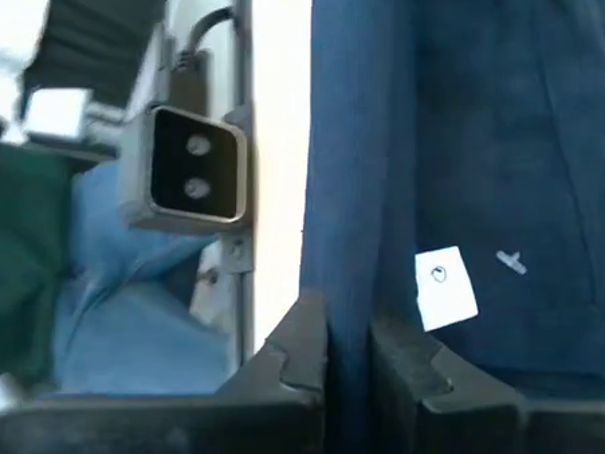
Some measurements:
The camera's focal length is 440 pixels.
Of the surface at (234, 65) and the small white tag at (447, 288), the more distant from the viewpoint is the surface at (234, 65).
In this image, the depth of the surface at (232, 53) is roughly 207 millimetres.
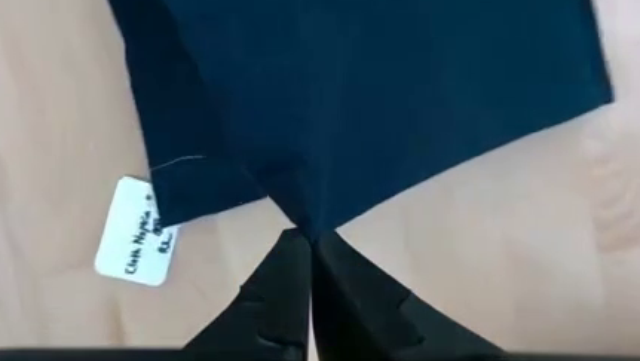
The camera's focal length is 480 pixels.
Of the surface at (415, 260) and the surface at (345, 317), the more distant from the viewpoint is the surface at (415, 260).
In this image, the depth of the white tag at (135, 231) is roughly 235 millimetres.
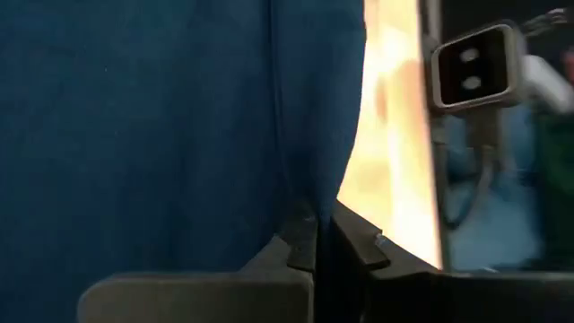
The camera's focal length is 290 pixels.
Of the surface at (378, 211) and the surface at (439, 205), the more distant from the viewpoint is the surface at (439, 205).
In this image, the depth of the surface at (362, 114) is roughly 166 millimetres.
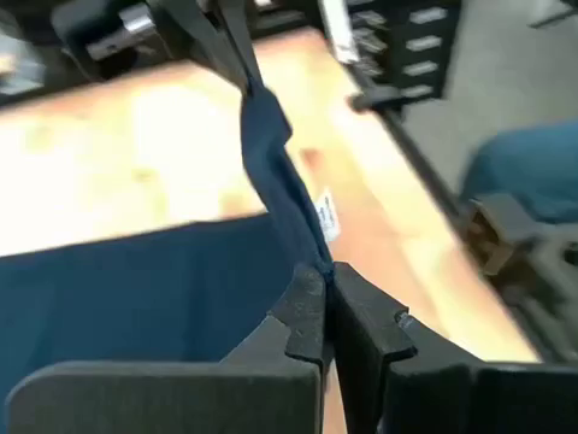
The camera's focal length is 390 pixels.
Of the surface at (52, 124) and the surface at (391, 388), the more distant from the viewpoint is the surface at (52, 124).
In this image, the depth of the surface at (528, 262) is roughly 252 millimetres.
